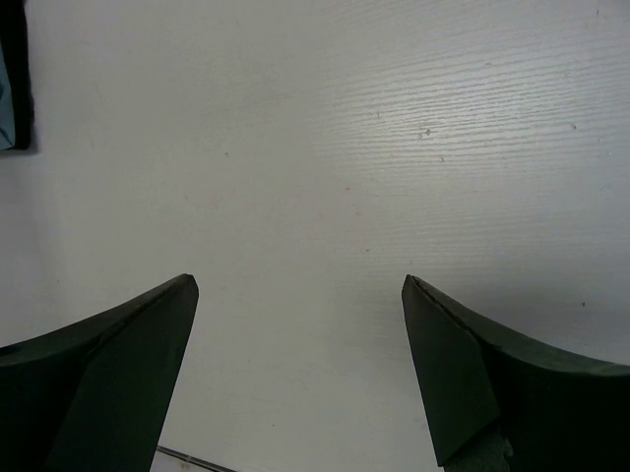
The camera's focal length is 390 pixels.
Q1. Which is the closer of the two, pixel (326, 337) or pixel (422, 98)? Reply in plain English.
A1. That's pixel (422, 98).

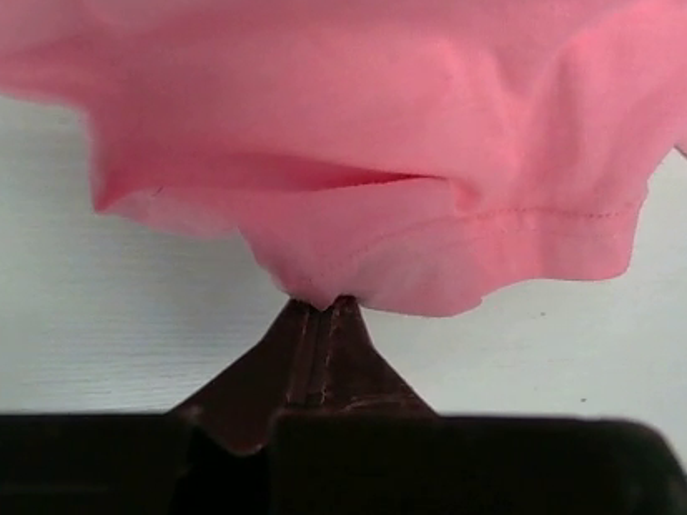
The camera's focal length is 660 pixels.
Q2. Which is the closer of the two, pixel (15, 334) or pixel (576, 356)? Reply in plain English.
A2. That's pixel (15, 334).

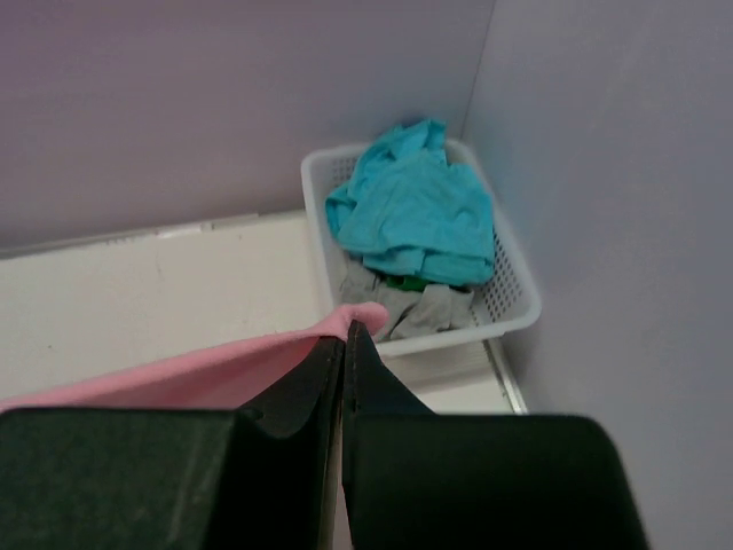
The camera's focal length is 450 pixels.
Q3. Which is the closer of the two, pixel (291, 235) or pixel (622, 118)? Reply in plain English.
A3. That's pixel (622, 118).

